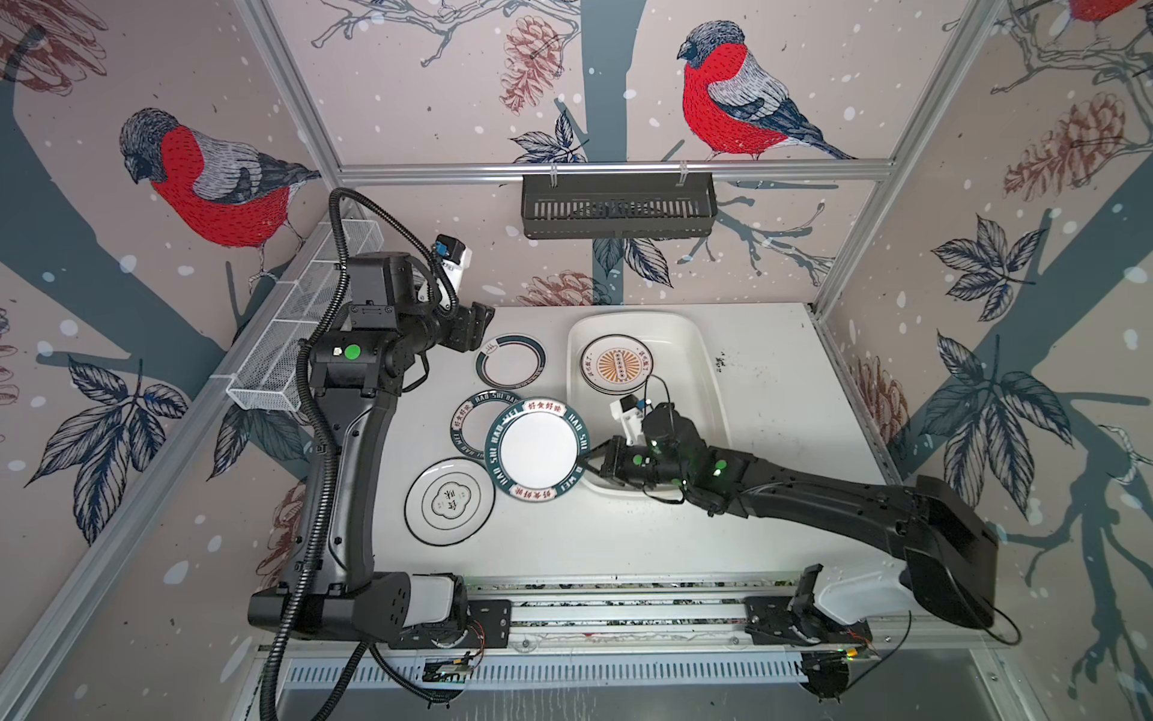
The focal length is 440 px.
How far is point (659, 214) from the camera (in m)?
1.072
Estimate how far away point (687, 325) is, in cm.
109.3
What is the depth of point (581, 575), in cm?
81.1
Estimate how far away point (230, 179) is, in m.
0.703
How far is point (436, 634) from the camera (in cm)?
68.8
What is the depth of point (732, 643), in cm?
73.1
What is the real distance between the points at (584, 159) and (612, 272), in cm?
32.1
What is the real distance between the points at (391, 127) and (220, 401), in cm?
60.9
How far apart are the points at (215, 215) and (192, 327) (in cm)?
18.0
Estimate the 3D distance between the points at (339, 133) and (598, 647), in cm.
109.8
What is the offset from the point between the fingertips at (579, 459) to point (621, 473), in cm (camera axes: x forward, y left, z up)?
-8.0, -6.8, 0.0
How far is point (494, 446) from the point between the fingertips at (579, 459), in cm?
14.8
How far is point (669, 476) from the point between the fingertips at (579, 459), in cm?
17.5
